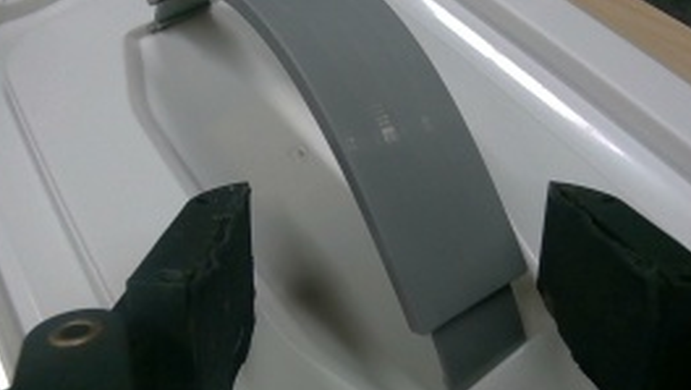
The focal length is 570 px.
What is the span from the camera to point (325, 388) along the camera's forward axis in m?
0.19

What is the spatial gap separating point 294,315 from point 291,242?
2.6cm

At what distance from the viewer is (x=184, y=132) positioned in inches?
9.60

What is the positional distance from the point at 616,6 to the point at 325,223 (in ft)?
0.84

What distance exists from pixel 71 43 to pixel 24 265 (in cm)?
12.1

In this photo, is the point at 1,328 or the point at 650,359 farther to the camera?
the point at 1,328

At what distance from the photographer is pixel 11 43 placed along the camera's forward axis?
0.946ft

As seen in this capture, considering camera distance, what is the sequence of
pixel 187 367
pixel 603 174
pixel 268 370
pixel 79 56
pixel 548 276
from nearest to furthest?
pixel 187 367 → pixel 548 276 → pixel 268 370 → pixel 603 174 → pixel 79 56

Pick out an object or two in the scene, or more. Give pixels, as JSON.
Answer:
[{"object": "grey arched handle", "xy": [370, 119]}]

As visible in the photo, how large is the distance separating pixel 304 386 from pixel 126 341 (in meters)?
0.13

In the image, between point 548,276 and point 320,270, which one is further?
point 320,270

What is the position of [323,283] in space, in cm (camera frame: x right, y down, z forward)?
(-0.8, 3.1, 20.0)

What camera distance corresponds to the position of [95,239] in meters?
0.23

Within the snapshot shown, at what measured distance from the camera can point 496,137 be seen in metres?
0.26

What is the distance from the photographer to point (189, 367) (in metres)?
0.07

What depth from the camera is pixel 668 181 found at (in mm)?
240

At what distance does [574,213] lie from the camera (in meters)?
0.09

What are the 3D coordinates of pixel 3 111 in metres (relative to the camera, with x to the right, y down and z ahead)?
(-0.161, -0.040, 0.266)
